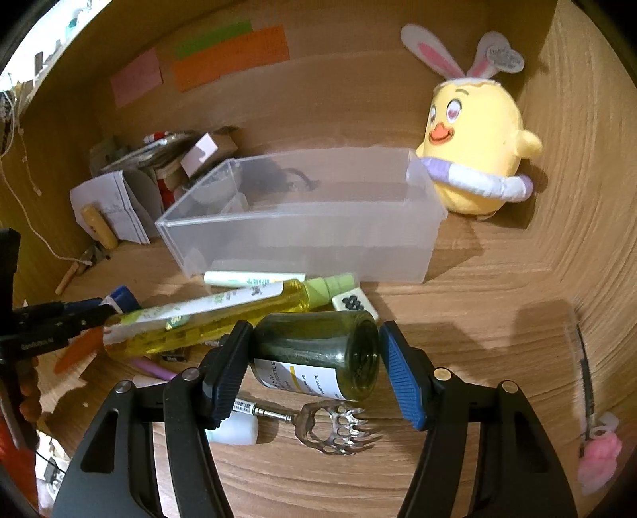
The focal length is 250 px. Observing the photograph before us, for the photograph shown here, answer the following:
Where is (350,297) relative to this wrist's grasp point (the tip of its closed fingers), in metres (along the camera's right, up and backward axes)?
(0.027, 0.012, -0.056)

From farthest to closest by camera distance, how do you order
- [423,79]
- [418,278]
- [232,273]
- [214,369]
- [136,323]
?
[423,79], [232,273], [418,278], [136,323], [214,369]

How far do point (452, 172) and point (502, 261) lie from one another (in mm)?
108

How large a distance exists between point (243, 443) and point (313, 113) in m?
0.407

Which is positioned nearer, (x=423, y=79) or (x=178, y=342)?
(x=178, y=342)

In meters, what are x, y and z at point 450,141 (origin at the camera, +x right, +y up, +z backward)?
(0.146, 0.133, -0.211)

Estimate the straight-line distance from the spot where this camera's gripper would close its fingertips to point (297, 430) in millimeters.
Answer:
69

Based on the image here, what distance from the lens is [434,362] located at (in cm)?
15.0

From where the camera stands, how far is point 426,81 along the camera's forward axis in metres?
0.261

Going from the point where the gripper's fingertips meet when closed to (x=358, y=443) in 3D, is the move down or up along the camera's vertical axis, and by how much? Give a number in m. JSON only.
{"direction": "down", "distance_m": 0.070}

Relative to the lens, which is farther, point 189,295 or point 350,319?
point 189,295

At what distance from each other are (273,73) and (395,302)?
361 mm

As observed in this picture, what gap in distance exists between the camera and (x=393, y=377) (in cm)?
8.7

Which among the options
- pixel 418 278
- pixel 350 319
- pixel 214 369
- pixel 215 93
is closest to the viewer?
pixel 214 369

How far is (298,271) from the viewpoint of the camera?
0.728ft

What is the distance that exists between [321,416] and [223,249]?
16.3cm

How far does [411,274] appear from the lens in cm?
19.9

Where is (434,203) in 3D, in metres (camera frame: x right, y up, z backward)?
(0.092, 0.048, -0.170)

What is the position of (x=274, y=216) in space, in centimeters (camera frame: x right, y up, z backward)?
(-2.9, 3.6, -17.8)

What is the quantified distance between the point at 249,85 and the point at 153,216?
0.259 m

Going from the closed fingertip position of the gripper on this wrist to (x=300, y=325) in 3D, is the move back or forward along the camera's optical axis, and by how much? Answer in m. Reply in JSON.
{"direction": "back", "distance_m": 0.028}

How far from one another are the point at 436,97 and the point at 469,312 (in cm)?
24.8

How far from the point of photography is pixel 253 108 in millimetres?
332

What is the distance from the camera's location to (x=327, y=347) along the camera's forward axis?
0.293 feet

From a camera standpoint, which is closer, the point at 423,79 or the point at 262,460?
the point at 262,460

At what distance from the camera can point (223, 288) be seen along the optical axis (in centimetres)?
23.5

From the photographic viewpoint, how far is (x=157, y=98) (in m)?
0.311
